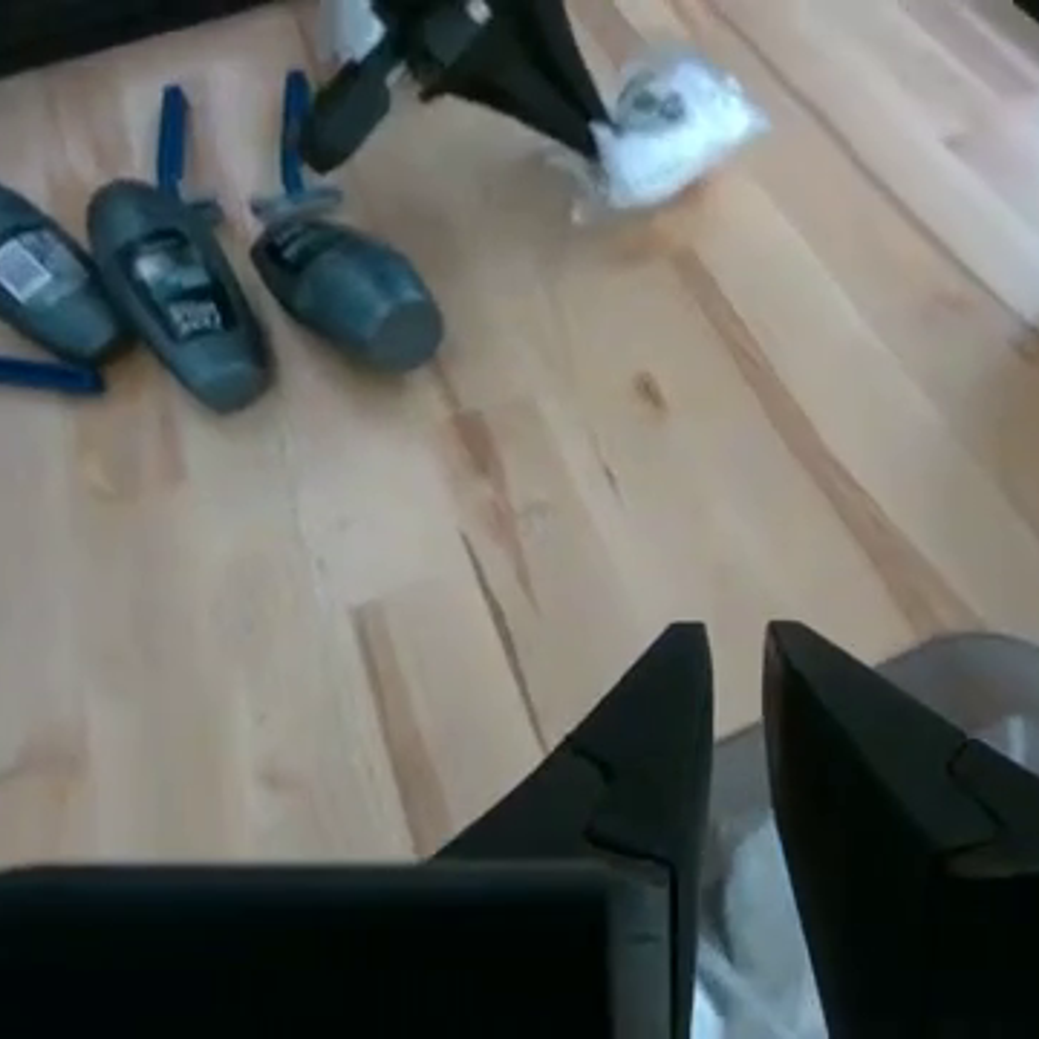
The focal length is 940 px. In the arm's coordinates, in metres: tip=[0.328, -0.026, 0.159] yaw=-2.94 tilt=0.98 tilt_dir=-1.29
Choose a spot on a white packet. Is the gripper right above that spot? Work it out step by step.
White packet: at (688, 116)
Where the gripper would land: (772, 919)
Gap right in the image ≈ -0.016 m
Gap up in the image ≈ 0.328 m
Image right, in the arm's axes = (cos(yaw), sin(yaw)) = (cos(-2.94), sin(-2.94)) = (-0.980, -0.200)
Image up, in the arm's axes = (-sin(yaw), cos(yaw)) = (0.200, -0.980)
Move = gap right × image right + gap up × image up = -0.016 × (-0.980, -0.200) + 0.328 × (0.200, -0.980) = (0.081, -0.318) m
Target = tip + move = (0.328, -0.026) + (0.081, -0.318) = (0.409, -0.344) m
Distance to move = √(0.081² + (-0.318)²) = 0.328 m
Lined up (within 0.02 m)? 0.328 ≥ 0.02, so no
